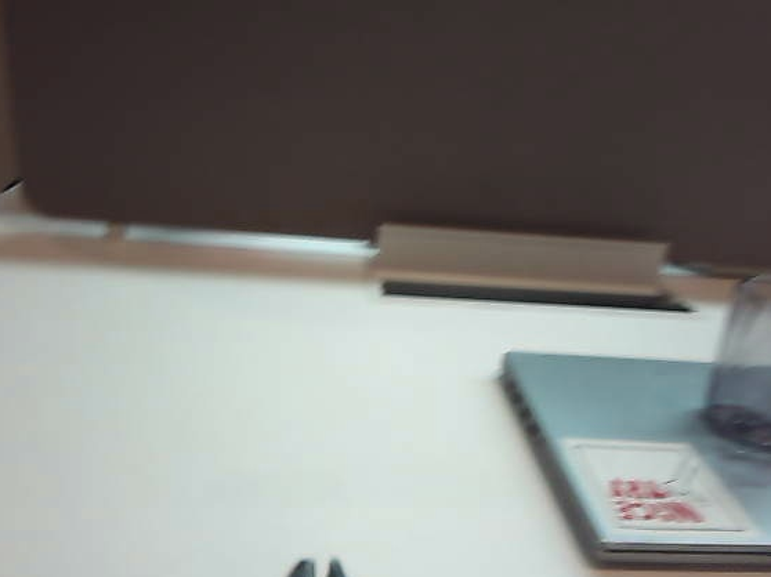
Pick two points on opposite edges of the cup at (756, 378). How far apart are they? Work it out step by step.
True size ≈ 12.2 cm
Edges: (756, 276), (756, 447)
Apparent size = 447 − 276 = 171 px
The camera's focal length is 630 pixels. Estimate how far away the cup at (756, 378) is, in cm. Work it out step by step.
Depth = focal length × true size ÷ apparent size = 630 × 12.2 ÷ 171 = 44.9 cm
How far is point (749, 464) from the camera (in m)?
0.421
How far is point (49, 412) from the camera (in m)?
0.434
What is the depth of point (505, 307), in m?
0.699
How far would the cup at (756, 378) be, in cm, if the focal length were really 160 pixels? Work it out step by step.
Depth = focal length × true size ÷ apparent size = 160 × 12.2 ÷ 171 = 11.4 cm
